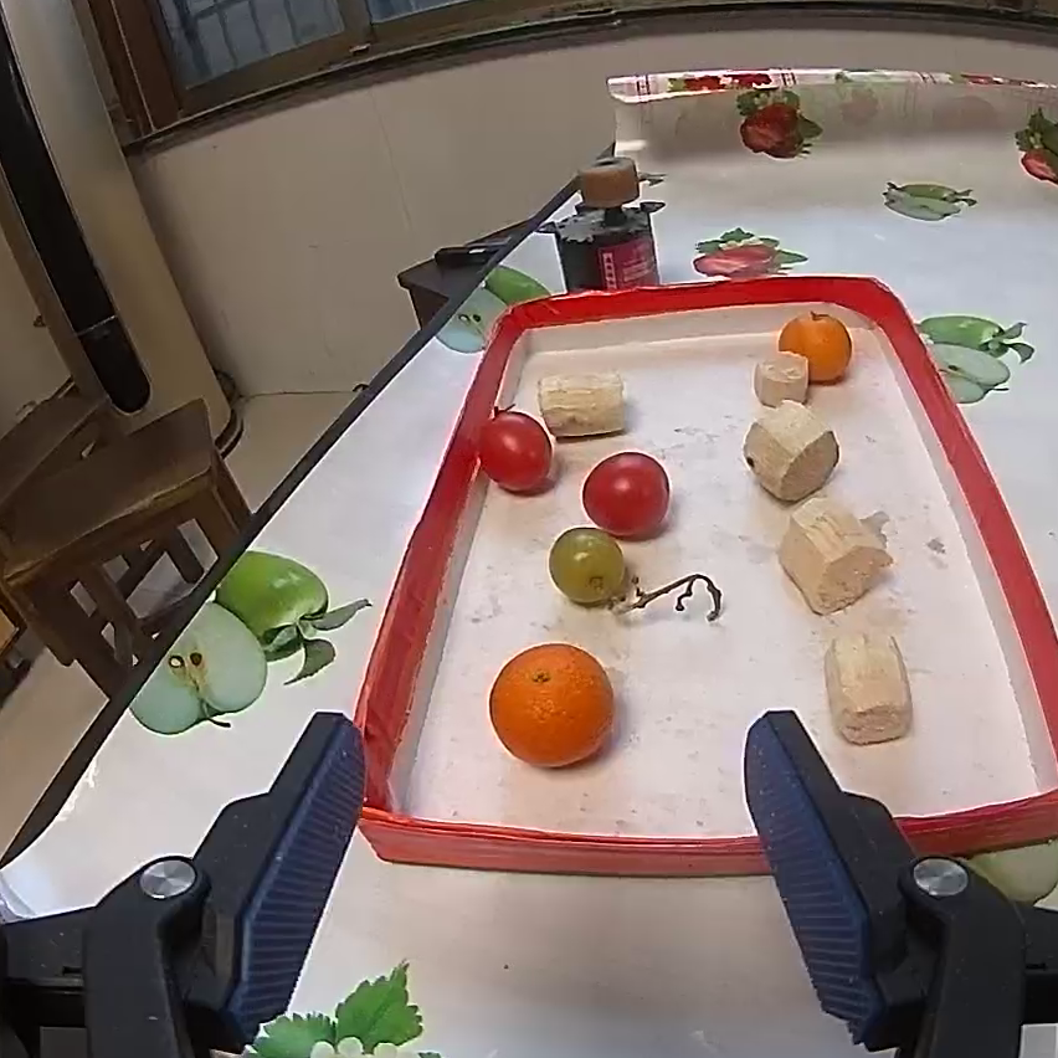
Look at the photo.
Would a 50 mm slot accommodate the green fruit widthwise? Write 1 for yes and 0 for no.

1

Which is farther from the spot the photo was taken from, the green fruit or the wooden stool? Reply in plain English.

The wooden stool is further.

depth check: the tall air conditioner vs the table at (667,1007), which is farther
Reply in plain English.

I'd go with the tall air conditioner.

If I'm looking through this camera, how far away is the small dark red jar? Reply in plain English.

Somewhere near 411 mm.

